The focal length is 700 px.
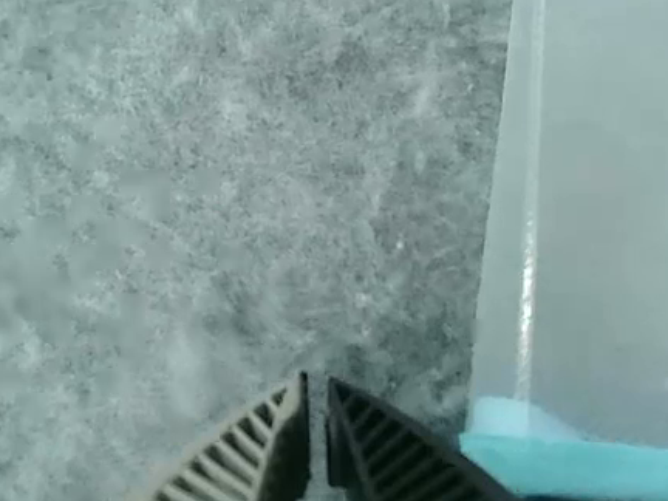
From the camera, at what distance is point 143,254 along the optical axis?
0.523 feet

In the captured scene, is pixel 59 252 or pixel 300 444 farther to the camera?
pixel 59 252

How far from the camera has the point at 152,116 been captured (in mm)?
172

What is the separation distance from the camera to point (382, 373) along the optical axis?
146 millimetres

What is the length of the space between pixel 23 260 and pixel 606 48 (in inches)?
5.63

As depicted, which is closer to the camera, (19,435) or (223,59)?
(19,435)

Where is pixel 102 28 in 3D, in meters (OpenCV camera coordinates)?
(-0.056, -0.054, 0.182)

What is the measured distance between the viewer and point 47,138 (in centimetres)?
17.1

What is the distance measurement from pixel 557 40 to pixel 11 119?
131 millimetres

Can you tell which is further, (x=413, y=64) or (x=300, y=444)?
(x=413, y=64)

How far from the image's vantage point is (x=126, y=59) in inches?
7.00

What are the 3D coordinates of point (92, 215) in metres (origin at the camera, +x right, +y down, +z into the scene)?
(-0.054, -0.008, 0.164)

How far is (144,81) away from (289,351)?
76mm

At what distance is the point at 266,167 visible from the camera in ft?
0.538

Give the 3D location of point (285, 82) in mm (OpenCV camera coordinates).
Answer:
(-11, -40, 172)

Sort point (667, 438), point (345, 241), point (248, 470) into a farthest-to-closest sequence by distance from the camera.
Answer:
point (345, 241) → point (667, 438) → point (248, 470)

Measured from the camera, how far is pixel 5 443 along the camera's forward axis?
0.489 feet

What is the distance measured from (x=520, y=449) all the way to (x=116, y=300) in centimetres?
9.2

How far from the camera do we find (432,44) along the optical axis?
0.171 m

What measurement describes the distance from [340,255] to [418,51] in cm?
5.5

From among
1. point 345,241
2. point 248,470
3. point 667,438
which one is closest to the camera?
point 248,470

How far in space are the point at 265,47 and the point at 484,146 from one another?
5.9 centimetres

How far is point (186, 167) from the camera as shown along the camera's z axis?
0.166 metres
